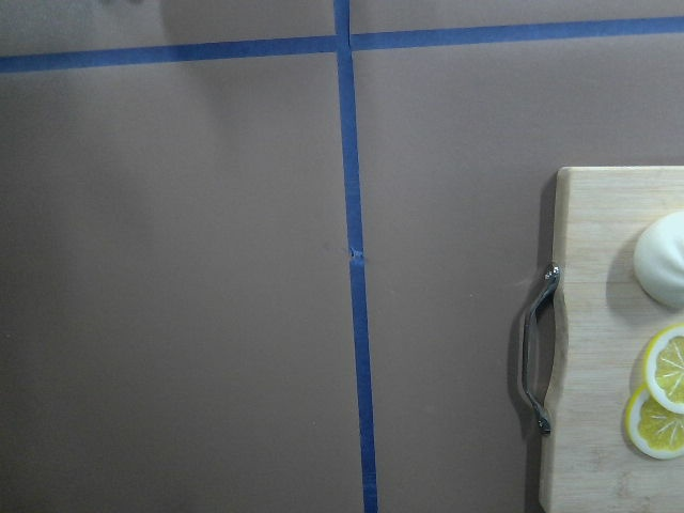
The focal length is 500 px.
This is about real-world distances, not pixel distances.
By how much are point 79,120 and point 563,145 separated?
1.020 ft

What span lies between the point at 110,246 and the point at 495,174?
0.26 metres

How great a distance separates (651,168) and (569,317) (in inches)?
4.16

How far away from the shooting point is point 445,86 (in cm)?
31.4

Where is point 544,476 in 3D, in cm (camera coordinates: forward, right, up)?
(34.2, 13.9, -14.9)

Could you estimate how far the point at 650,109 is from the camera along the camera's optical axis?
31.6cm

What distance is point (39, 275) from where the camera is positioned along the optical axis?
1.091 feet

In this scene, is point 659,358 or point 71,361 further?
point 71,361

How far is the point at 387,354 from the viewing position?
0.34 metres

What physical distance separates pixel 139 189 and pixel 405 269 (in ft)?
0.60

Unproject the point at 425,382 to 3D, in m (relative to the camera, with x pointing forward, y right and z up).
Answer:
(0.343, 0.057, -0.085)

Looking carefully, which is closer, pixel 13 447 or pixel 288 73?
pixel 288 73

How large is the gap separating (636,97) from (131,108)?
1.053 feet

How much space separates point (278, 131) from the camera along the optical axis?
31.9 centimetres

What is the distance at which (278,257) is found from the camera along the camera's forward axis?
330mm

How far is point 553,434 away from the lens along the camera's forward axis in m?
0.33

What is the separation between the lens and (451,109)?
0.32 metres

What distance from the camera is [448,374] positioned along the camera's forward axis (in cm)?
34.2

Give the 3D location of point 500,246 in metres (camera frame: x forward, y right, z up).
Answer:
(0.329, 0.105, 0.009)

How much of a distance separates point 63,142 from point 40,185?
32 mm

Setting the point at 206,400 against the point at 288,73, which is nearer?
the point at 288,73
